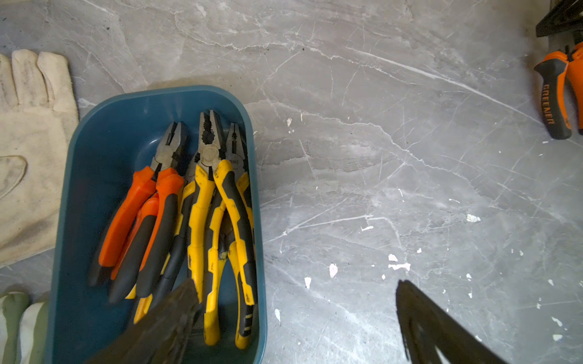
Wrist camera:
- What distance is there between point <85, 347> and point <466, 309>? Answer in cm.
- 35.5cm
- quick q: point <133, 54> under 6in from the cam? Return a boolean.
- false
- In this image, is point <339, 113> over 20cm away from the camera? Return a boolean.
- true
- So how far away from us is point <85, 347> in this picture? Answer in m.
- 0.169m
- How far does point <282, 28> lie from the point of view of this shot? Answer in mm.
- 280mm
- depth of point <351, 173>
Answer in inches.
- 9.4in
